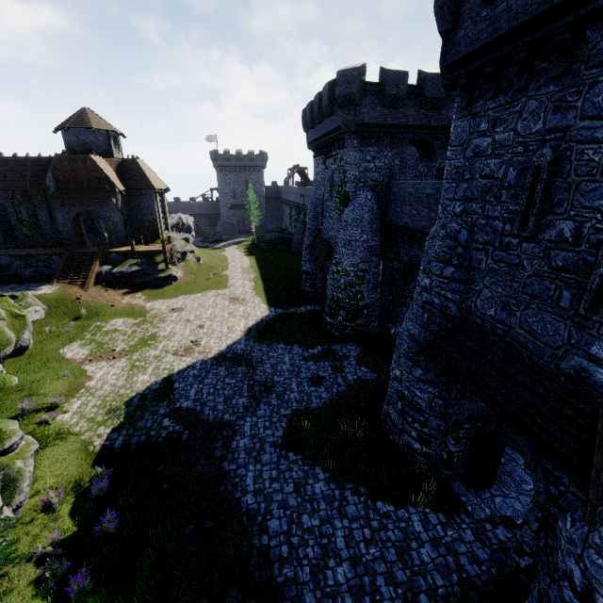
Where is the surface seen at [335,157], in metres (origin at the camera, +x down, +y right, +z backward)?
(-10.49, 2.51, -22.02)

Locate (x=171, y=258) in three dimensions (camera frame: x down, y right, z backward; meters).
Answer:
(-4.96, -15.00, -34.91)

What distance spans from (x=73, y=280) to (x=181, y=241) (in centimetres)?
1245

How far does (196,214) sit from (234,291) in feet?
149

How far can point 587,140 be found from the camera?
20.9 feet

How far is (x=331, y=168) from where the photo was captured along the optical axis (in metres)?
23.3

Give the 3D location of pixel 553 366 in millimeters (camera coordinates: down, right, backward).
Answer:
(1590, 6211, -7430)

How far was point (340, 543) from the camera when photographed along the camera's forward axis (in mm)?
9727

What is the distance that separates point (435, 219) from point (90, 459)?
19.5 m

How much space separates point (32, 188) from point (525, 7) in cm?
4183

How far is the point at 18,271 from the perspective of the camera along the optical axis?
2781 cm

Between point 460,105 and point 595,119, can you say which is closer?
point 595,119

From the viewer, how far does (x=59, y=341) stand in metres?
21.5

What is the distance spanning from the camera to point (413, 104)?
1878 centimetres

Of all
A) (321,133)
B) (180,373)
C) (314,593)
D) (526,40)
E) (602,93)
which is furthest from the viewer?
(321,133)

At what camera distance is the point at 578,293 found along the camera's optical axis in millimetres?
6746

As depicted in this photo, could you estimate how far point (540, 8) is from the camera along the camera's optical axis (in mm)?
6641

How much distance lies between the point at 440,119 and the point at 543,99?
14.4 m

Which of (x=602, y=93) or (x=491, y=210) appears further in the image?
(x=491, y=210)

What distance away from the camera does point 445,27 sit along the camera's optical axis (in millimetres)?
9188

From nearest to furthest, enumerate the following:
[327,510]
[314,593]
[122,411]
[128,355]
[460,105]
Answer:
[314,593] < [460,105] < [327,510] < [122,411] < [128,355]

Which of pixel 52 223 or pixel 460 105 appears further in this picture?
pixel 52 223

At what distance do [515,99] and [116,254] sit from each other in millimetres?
34089
